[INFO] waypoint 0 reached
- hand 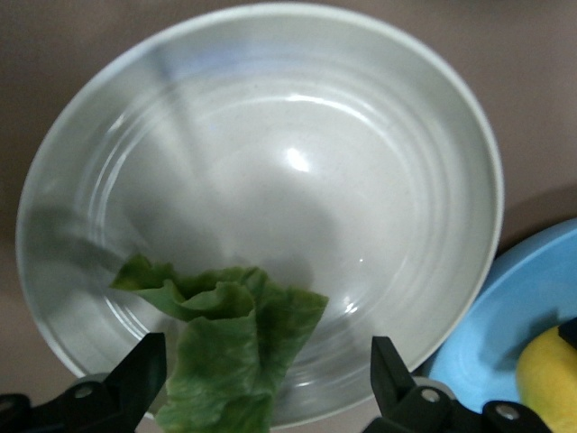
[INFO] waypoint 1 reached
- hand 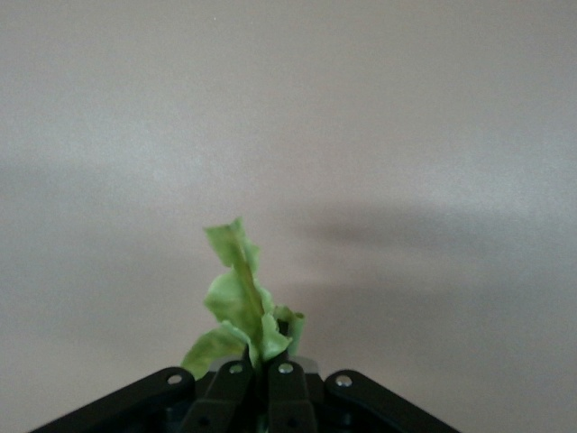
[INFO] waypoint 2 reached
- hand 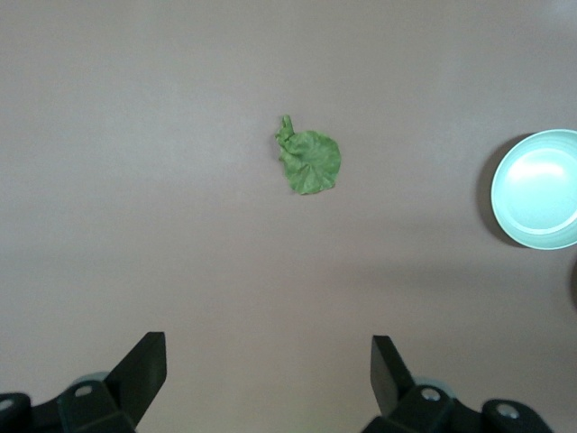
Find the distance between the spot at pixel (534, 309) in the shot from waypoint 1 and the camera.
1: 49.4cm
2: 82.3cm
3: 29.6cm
3
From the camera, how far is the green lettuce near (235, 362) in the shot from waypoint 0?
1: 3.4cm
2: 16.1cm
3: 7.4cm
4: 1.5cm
2
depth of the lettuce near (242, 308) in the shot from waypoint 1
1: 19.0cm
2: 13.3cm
2
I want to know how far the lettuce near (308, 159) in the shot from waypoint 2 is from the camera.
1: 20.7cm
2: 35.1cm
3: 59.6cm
3
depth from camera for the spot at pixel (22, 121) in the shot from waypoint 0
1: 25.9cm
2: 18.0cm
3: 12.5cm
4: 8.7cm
3
